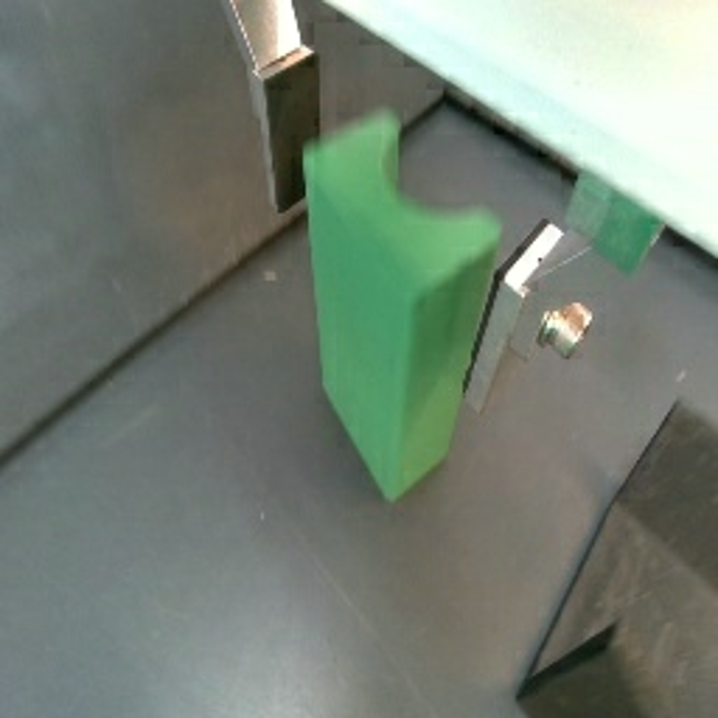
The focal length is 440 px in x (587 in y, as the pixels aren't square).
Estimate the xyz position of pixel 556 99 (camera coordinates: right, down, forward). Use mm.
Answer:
(31, -29, 65)

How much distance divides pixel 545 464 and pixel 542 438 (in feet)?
0.034

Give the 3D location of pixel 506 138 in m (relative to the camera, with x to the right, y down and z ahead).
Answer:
(0.114, -0.123, 0.320)

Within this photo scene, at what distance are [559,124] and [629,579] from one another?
0.531 feet

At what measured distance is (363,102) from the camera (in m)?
0.295

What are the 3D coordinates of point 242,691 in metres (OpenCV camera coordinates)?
(-0.040, 0.093, 0.163)

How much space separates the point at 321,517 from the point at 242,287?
11.6 centimetres

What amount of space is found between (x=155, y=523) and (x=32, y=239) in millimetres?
115

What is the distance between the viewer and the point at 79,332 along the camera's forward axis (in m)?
0.215

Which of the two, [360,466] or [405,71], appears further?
[405,71]

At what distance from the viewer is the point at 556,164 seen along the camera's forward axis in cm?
29.8

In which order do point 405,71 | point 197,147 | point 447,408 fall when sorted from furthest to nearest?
point 405,71, point 197,147, point 447,408

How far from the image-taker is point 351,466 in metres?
0.204

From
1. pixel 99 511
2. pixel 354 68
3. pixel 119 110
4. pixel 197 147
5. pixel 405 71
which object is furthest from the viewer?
pixel 405 71

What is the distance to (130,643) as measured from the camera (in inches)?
6.73

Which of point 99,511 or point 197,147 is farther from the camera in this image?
point 197,147

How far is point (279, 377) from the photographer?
0.228 m

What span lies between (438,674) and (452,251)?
0.120m

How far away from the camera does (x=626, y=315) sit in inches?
9.59

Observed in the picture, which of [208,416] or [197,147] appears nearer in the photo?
[208,416]

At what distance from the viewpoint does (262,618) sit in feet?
0.573

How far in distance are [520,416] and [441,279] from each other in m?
0.118

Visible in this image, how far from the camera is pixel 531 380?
22.5cm
